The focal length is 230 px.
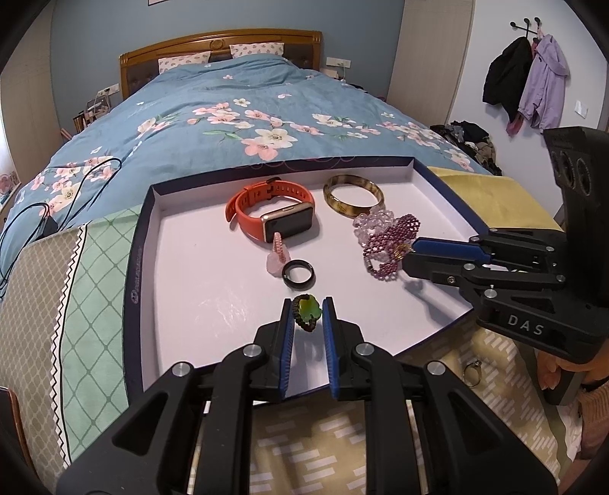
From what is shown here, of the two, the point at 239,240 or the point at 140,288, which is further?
the point at 239,240

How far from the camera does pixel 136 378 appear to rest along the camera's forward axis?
7.9cm

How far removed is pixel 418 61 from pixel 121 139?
7.876 feet

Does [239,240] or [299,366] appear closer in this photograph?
[299,366]

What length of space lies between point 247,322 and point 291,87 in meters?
1.22

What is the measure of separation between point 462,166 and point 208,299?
0.74 metres

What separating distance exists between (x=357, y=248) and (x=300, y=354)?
0.10m

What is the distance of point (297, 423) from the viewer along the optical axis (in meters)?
0.10

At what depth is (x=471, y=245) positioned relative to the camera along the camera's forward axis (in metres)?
0.13

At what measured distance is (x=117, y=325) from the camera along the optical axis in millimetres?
116

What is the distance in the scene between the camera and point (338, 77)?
189.1 centimetres

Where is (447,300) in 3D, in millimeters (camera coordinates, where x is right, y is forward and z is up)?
(111, 159, -44)

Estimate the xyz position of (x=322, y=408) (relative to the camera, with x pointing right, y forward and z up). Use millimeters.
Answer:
(9, 106, -89)

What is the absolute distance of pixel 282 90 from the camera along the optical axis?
96.1 centimetres

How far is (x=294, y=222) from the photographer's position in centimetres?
17.7

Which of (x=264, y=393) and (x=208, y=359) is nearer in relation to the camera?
(x=264, y=393)

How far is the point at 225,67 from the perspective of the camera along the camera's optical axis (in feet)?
4.15

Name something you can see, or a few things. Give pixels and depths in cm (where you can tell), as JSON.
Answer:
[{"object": "small ring", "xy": [472, 371]}, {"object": "shallow white tray", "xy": [213, 289], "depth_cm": 14.8}, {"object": "brown bangle", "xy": [352, 194]}, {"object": "black cable", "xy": [47, 226]}, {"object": "pink charm", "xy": [278, 253], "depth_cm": 15.9}, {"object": "black ring", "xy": [298, 273]}]
